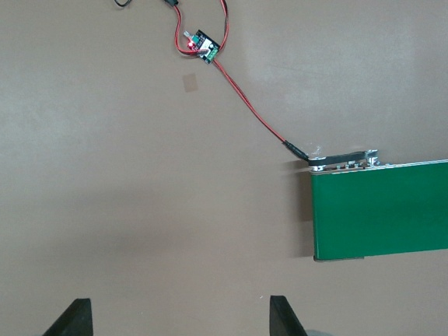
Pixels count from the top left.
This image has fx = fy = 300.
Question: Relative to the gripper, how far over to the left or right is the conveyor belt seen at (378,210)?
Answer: Right by 0.301m

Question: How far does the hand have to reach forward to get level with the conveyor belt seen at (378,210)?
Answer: 0.331m

